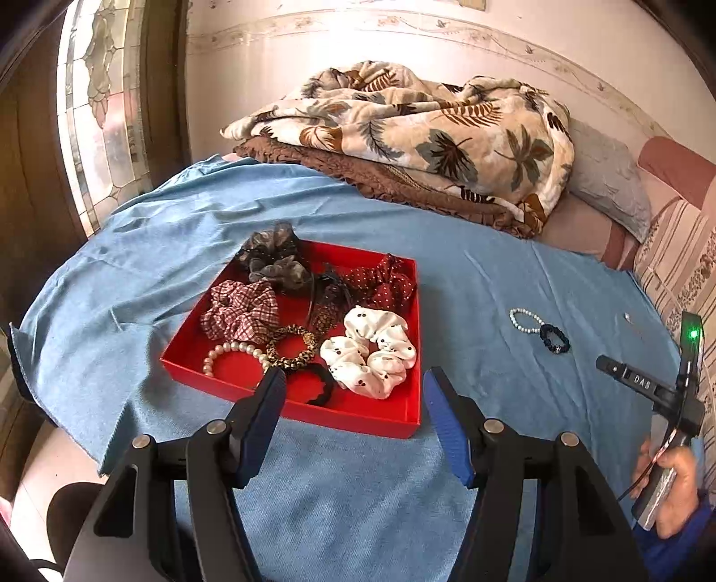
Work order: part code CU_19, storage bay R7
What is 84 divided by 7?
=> 12
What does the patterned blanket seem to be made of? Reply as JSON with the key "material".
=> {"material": "soft plush fabric"}
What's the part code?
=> CU_19
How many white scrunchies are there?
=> One
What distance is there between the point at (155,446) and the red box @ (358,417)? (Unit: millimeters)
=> ~159 millimetres.
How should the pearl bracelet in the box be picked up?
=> Gently, without stretching or snapping it
